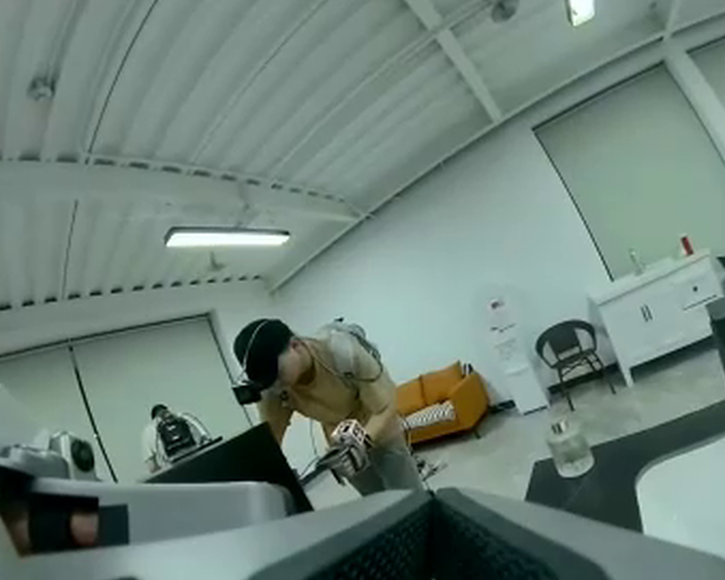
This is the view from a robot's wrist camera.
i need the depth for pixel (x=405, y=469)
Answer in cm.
It's roughly 122.0 cm from the lens.

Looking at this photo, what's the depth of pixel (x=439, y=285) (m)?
That's 3.370 m.

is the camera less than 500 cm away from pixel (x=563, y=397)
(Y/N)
Y

